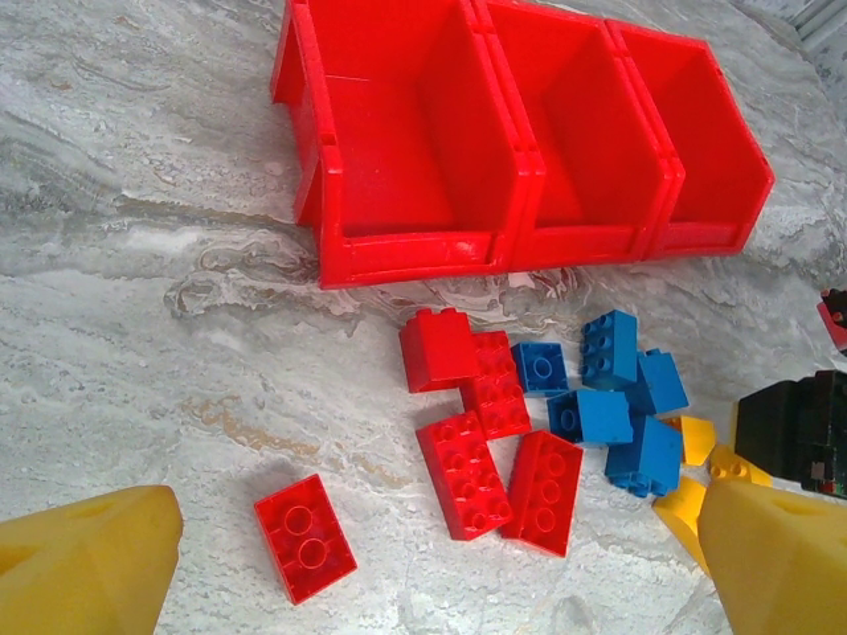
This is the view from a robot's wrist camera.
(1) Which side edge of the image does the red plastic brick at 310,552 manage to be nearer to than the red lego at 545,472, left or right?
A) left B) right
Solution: A
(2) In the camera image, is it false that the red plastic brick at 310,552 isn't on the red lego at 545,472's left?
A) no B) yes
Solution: B
